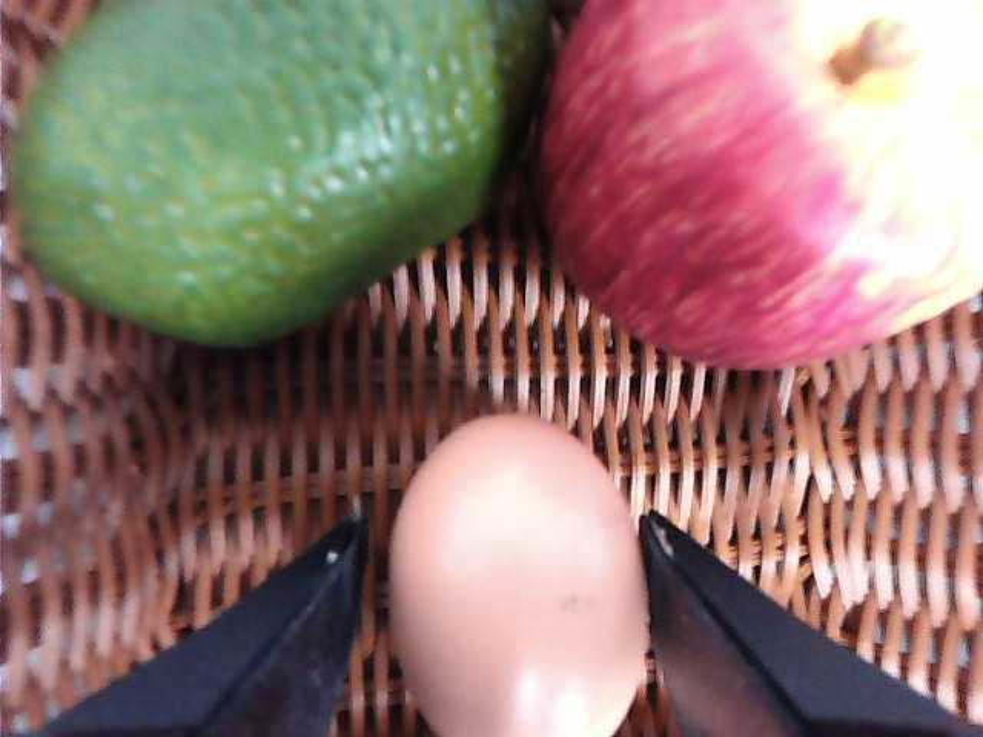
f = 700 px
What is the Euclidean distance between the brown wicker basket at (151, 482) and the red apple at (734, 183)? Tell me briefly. Somewhere around 0.111 m.
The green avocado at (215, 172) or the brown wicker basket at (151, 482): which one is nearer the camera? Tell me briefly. That's the green avocado.
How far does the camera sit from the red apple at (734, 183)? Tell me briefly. Roughly 0.080 m from the viewpoint.
